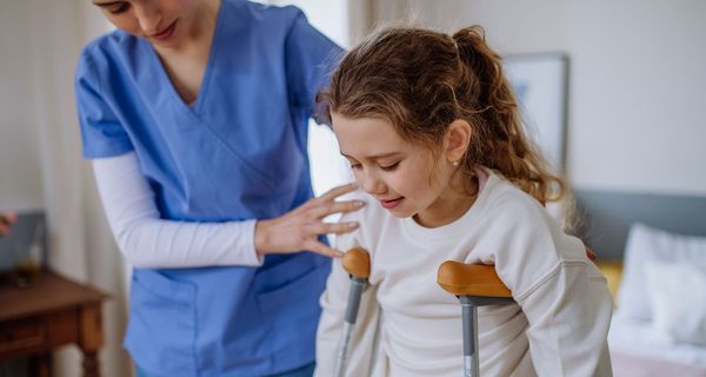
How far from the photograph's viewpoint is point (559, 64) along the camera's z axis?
98.7 inches

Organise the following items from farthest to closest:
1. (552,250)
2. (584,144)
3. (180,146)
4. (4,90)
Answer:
(584,144) > (4,90) > (180,146) > (552,250)

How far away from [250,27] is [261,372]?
1.72 feet

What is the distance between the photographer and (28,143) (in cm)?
221

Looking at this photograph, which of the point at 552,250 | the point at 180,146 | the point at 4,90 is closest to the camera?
the point at 552,250

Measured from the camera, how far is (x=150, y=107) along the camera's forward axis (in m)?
1.02

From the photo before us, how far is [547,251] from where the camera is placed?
0.75 meters

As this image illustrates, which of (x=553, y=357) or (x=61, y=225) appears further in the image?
(x=61, y=225)

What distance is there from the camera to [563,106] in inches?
104

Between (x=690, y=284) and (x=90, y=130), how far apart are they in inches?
84.9

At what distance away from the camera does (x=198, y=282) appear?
105 cm

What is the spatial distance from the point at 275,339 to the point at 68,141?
1.46 m

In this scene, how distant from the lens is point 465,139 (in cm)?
80

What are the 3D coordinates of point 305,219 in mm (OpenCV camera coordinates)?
(-65, 42, 933)

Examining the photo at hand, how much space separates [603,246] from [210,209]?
7.36 ft

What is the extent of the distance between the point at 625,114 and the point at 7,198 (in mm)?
2163

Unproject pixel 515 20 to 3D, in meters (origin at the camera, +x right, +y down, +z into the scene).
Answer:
(0.40, -0.41, 1.68)

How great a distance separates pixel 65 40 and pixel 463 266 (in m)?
1.82

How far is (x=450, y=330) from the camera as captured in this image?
0.87m

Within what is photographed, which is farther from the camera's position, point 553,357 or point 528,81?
point 528,81

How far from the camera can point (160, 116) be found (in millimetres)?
1015

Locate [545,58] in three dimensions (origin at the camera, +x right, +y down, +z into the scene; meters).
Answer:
(0.67, -0.45, 2.38)

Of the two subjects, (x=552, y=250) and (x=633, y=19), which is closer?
(x=552, y=250)
